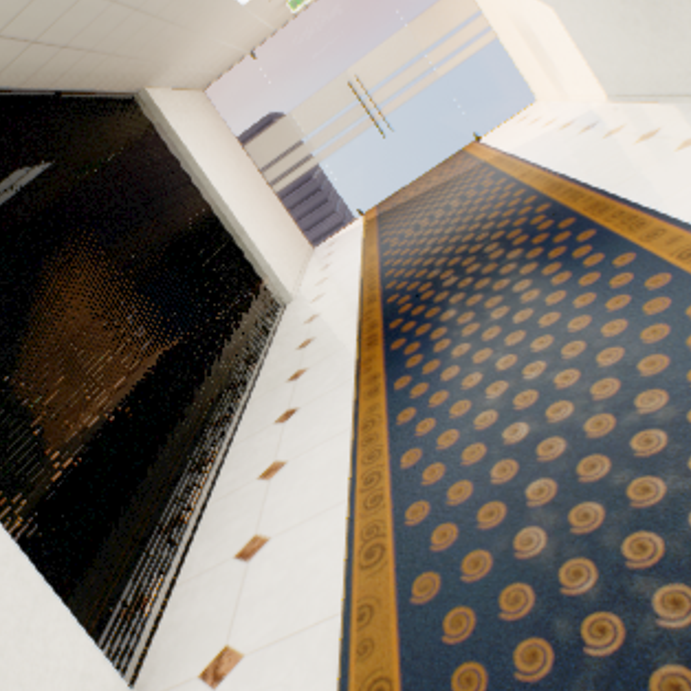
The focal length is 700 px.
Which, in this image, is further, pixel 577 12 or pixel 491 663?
pixel 577 12

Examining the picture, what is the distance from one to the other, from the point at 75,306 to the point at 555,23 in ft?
19.0

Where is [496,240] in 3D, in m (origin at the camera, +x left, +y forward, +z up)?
(-1.05, 5.50, 0.79)

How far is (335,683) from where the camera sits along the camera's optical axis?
228 centimetres

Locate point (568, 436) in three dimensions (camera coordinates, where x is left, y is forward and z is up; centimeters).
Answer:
(-76, 275, -32)

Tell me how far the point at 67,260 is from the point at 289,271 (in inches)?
187

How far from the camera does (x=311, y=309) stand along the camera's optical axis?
7327 mm

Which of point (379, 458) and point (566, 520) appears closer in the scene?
point (566, 520)

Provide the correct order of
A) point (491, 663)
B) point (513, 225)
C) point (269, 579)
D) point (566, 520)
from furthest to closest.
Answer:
point (513, 225), point (269, 579), point (566, 520), point (491, 663)

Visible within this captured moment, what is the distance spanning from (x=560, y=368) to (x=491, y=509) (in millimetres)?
870

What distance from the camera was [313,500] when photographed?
3.46 meters

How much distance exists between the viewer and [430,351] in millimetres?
4294

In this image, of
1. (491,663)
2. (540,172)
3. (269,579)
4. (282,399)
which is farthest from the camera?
(540,172)

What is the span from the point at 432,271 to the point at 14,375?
3474 mm

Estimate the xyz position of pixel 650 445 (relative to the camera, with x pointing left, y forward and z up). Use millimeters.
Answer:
(-915, 2469, -303)

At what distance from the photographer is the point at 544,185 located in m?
6.07

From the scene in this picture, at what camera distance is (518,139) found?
871cm

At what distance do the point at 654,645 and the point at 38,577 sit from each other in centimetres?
201

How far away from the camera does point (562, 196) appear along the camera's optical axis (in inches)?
216

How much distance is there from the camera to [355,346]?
5.27 metres

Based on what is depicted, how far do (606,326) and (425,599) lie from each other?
156 centimetres

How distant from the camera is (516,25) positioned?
892 centimetres

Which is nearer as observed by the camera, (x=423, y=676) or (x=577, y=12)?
(x=423, y=676)
